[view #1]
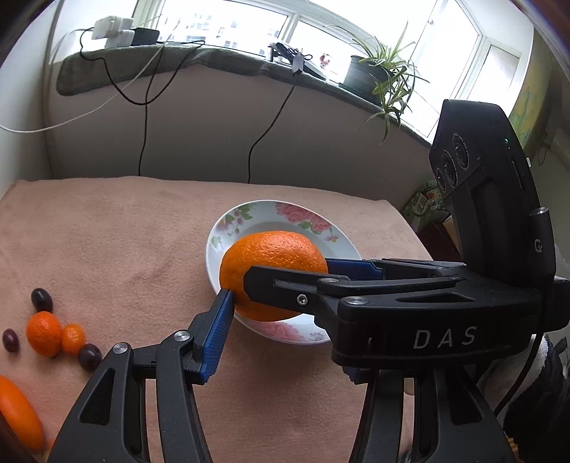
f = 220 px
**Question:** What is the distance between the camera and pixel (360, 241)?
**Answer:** 13 inches

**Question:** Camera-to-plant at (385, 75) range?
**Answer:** 14 inches

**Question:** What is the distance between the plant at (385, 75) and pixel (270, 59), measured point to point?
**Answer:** 17 inches

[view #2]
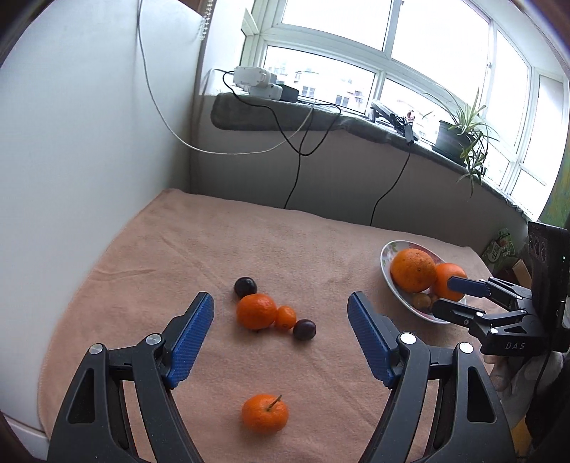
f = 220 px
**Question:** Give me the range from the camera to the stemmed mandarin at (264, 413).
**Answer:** 5 inches

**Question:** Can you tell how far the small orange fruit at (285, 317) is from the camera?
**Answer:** 9 inches

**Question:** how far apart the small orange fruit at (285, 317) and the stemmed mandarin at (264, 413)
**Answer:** 4 inches

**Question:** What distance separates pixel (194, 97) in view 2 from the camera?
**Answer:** 16 inches

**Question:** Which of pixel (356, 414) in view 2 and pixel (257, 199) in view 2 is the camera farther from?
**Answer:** pixel (257, 199) in view 2

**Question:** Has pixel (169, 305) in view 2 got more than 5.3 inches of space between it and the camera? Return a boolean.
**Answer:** true

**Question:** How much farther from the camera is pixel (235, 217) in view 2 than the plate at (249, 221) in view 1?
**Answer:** 5 inches

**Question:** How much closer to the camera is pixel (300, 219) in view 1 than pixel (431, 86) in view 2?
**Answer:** 23 inches

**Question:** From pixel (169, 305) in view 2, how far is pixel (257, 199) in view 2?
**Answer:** 15 inches

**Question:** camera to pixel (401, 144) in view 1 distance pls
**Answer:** 21 inches

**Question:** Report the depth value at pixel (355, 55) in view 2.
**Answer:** 33 inches

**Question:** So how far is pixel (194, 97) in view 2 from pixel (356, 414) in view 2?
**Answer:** 24 inches

